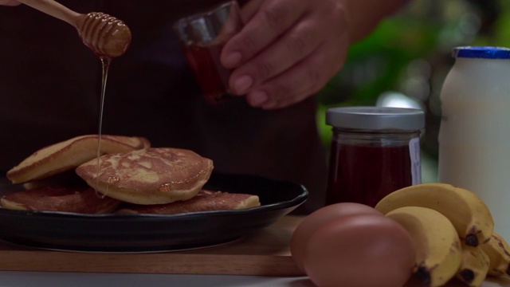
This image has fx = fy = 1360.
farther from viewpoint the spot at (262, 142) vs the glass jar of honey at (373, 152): the spot at (262, 142)
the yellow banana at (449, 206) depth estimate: 0.78 m
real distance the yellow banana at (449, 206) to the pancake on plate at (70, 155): 0.23 m
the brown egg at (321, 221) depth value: 0.76 m
